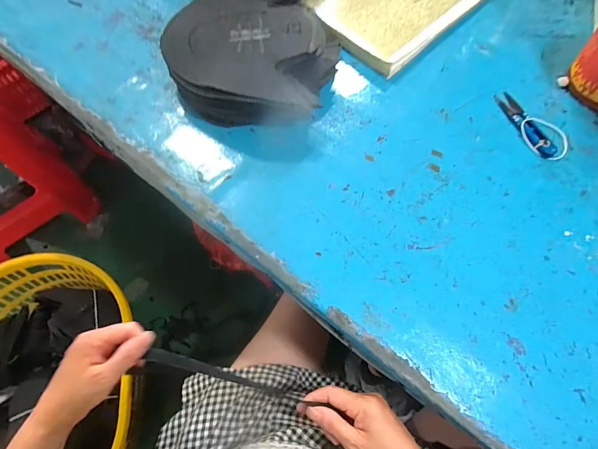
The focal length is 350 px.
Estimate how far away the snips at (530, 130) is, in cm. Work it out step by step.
Opposite edges: (496, 96), (553, 157)
Real size: about 10.5 cm
Size in the image = sqrt((553 - 496)^2 + (157 - 96)^2) = 83 px
Distance from the camera = focal length * real size / size in the image = 350 * 10.5 / 83 = 44.3 cm
